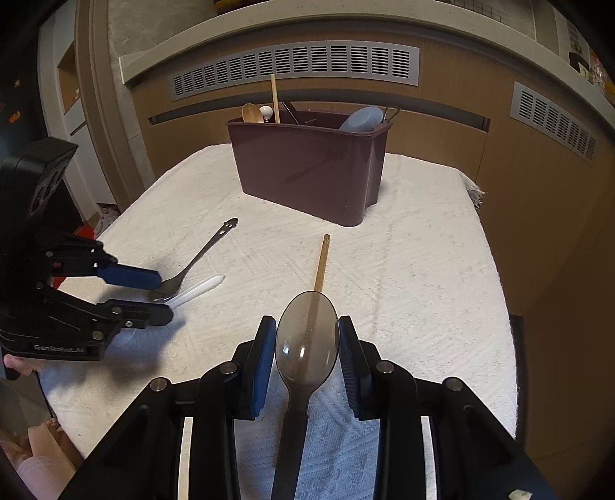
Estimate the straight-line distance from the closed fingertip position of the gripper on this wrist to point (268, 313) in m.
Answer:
0.060

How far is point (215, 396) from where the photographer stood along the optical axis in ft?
0.205

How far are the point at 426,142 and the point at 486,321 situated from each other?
0.360 metres

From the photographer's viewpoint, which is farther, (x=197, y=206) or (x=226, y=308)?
(x=197, y=206)

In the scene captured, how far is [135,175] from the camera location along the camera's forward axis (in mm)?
593

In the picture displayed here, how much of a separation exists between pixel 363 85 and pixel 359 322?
40.8cm

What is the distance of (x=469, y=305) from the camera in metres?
0.171

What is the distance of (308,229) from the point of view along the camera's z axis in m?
0.252

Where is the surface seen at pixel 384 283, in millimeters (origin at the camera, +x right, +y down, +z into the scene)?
(67, 19, 195)

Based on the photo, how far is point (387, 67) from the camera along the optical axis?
29.6cm

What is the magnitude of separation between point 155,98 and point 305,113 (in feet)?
1.810

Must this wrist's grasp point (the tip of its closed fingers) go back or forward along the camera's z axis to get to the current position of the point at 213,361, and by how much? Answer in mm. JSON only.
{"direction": "forward", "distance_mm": 23}

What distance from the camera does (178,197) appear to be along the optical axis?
0.329 metres

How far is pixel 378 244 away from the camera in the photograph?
229mm

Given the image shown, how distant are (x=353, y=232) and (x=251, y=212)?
0.125m

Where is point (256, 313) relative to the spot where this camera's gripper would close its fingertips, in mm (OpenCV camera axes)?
(-41, 5, 52)

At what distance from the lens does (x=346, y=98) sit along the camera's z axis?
374mm

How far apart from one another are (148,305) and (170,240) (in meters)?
0.136

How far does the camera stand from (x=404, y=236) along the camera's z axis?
236 millimetres

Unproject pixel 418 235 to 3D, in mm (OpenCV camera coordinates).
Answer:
(122, -28, 237)

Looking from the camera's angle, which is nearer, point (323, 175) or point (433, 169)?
point (323, 175)

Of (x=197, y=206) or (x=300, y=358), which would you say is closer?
(x=300, y=358)

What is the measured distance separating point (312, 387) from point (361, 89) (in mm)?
458

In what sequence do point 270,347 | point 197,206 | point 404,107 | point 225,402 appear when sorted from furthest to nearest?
point 404,107 > point 197,206 > point 270,347 > point 225,402

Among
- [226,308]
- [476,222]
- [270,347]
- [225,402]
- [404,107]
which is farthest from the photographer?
[404,107]

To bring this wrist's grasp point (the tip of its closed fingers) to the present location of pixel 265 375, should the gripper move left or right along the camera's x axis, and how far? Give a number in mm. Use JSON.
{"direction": "left", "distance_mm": 17}

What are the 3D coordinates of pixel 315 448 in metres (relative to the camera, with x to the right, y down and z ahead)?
(0.005, 0.112, 0.109)
